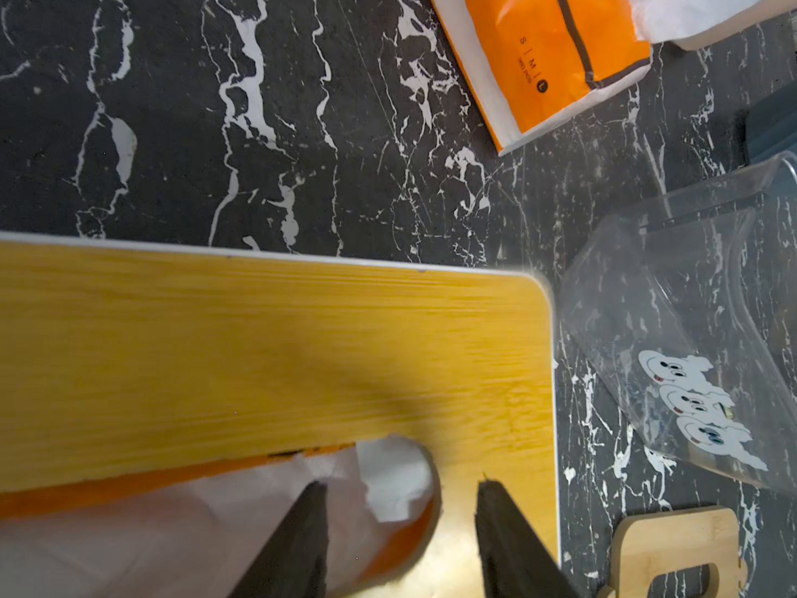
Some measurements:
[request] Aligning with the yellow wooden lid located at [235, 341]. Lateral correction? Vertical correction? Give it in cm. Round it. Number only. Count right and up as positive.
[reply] (-4, 4)
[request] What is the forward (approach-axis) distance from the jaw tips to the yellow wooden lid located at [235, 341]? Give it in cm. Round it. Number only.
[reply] 1
